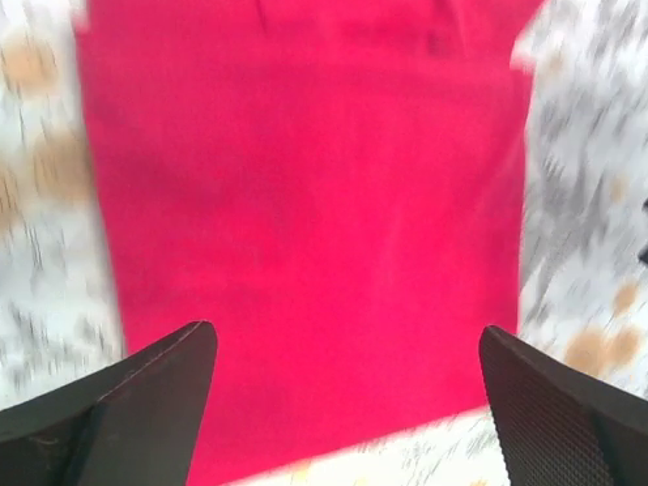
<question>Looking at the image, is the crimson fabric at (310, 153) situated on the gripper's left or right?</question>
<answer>Left.</answer>
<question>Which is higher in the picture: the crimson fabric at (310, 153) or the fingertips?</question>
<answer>The crimson fabric at (310, 153).</answer>
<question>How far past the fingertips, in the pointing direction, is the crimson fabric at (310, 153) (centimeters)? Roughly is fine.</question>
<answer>About 11 centimeters.</answer>
